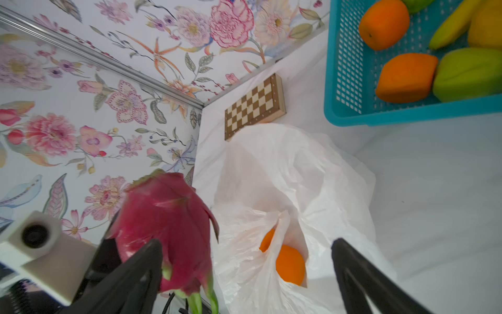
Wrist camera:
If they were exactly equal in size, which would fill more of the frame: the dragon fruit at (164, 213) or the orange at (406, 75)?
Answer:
the dragon fruit
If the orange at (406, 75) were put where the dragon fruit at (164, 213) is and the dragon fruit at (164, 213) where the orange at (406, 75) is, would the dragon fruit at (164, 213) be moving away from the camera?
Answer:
yes
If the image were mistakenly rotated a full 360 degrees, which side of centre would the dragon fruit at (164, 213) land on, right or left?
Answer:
left
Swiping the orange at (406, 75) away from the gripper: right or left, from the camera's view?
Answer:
right
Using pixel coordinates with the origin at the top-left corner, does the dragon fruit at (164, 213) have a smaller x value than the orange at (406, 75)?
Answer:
yes
